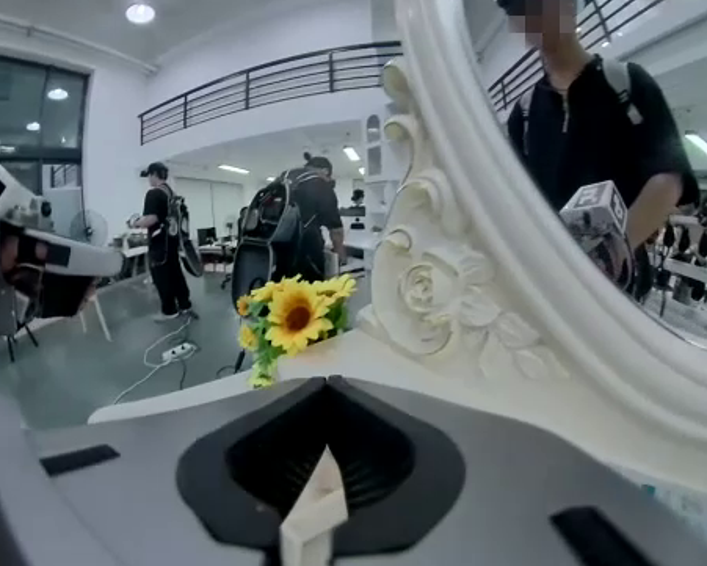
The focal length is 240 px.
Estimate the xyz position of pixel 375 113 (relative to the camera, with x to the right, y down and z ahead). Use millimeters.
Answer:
(217, -1444, 1756)

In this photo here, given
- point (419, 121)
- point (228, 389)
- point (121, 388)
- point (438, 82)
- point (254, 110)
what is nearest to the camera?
point (438, 82)

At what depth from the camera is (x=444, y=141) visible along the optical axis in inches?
7.01

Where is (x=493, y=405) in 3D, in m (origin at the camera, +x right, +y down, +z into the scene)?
(0.132, 0.115, 0.199)

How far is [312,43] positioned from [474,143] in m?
4.55

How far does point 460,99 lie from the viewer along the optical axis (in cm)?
15.5

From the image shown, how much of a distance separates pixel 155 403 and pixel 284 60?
466.6cm

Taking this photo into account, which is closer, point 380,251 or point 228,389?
point 380,251

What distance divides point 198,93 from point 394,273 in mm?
5319

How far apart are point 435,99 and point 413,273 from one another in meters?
0.16

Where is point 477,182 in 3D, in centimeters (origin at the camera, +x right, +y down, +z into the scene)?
(9.8, -7.6, 16.7)

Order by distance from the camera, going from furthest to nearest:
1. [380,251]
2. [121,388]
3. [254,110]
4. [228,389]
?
[254,110] → [121,388] → [228,389] → [380,251]

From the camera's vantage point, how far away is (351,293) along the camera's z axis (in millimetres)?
364

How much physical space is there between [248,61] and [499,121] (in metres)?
4.88

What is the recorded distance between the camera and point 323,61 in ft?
9.28

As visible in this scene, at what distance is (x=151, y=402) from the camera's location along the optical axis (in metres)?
0.28

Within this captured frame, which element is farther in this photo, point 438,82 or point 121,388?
point 121,388

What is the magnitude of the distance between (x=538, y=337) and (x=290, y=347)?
0.25m

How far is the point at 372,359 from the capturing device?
0.28 m

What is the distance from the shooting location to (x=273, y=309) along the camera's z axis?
0.32 meters

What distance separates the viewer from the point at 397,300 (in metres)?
0.27

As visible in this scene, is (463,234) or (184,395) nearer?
(463,234)

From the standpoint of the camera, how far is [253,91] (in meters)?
3.04
